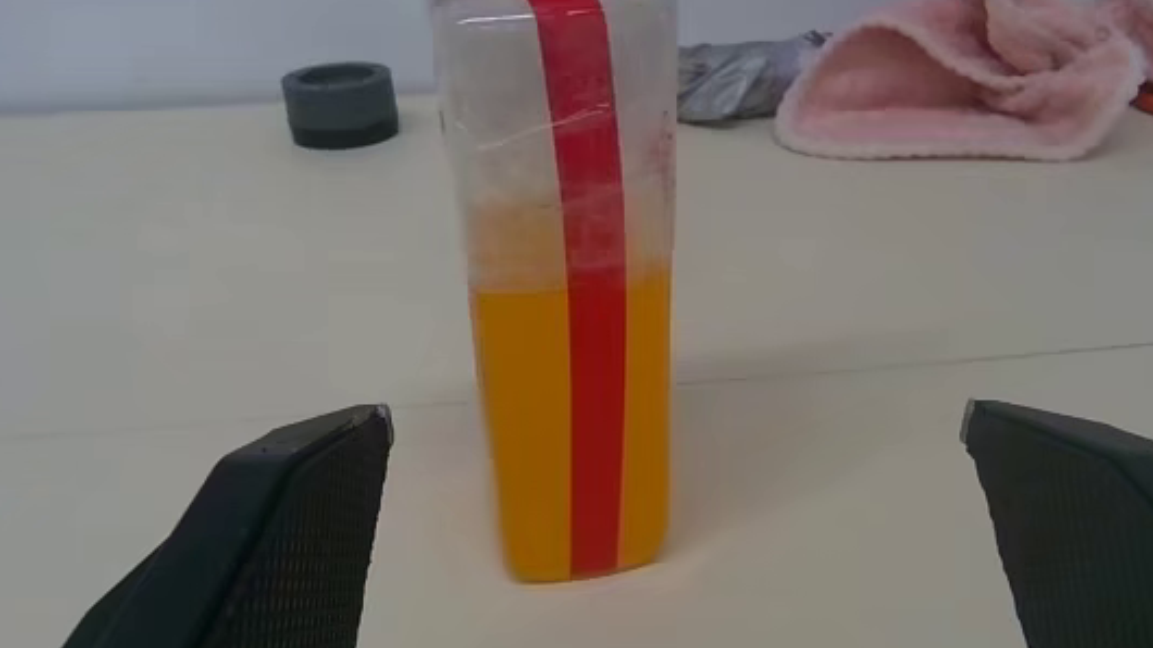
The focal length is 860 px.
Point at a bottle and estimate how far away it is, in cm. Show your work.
Pixel: (558, 225)
Edges: (461, 209), (674, 197)
Apparent size = √((674 − 461)² + (209 − 197)²) = 213 px
Actual size ≈ 4.1 cm
Depth = focal length × actual size / apparent size = 860 × 4.1 / 213 = 16.6 cm
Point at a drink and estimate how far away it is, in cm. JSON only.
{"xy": [568, 422], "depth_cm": 18.6}
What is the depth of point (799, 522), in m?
0.23
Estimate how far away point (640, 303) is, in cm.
17.5
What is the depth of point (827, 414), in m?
0.27
